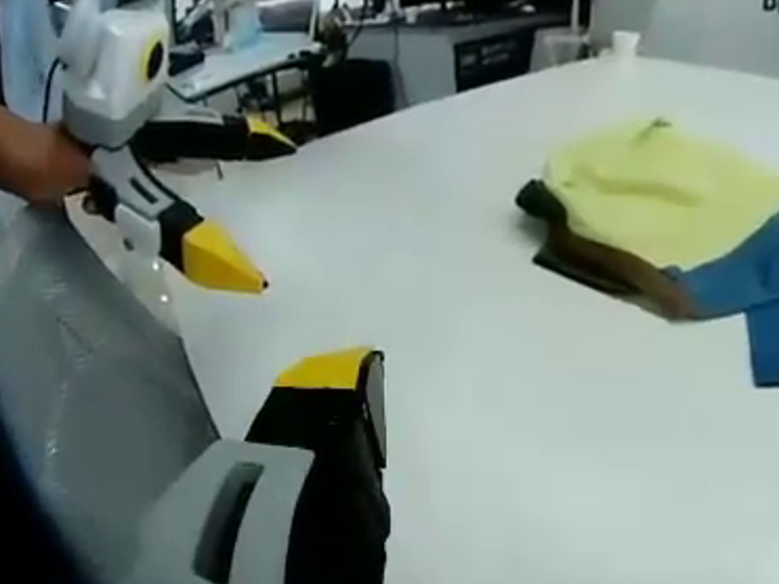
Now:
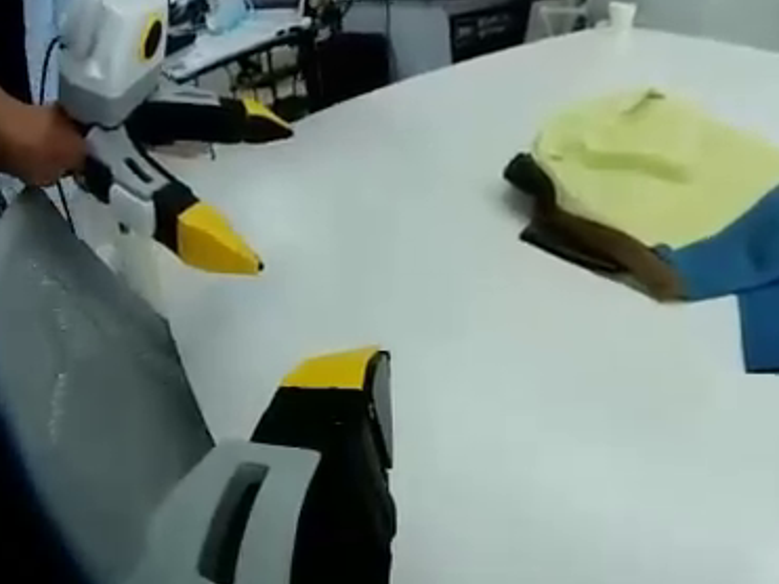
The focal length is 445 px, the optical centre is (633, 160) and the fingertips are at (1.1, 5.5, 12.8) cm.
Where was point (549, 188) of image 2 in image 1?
[561, 213]
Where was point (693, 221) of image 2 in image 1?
[702, 244]
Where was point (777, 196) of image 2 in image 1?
out of view
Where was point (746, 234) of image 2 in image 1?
[753, 255]
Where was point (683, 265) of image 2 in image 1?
[693, 286]
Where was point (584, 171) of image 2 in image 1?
[595, 196]
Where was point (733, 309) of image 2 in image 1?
[742, 327]
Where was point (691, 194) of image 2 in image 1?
[699, 217]
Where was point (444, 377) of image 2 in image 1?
[453, 391]
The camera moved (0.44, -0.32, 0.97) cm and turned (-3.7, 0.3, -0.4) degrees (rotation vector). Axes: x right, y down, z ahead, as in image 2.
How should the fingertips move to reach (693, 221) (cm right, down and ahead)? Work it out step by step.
In image 1: (702, 244)
Lens distortion: small
Corrected for the turn = (702, 244) rotated by (3.7, -0.3, 0.4) degrees = (698, 215)
Disparity in y = 215 - 221 = -6 px, too small to triangulate
Depth by eye ~ 35.3 cm
Right of the camera ~ 4.9 cm
Down from the camera ~ 4.9 cm
From the fingertips = (right, down, depth) - fingertips = (4.9, 4.9, 35.3) - (1.1, 5.5, 12.8) = (3.8, -0.6, 22.5) cm
Would the fingertips close on that exact spot? no
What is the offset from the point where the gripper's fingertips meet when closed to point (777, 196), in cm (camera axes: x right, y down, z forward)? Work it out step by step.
In image 1: out of view, so can't triangulate
Depth by eye ~ 36.3 cm
Right of the camera ~ 12.3 cm
Down from the camera ~ 3.0 cm
From the fingertips = (right, down, depth) - fingertips = (12.3, 3.0, 36.3) - (1.1, 5.5, 12.8) = (11.2, -2.5, 23.5) cm
Would the fingertips close on that exact spot? no
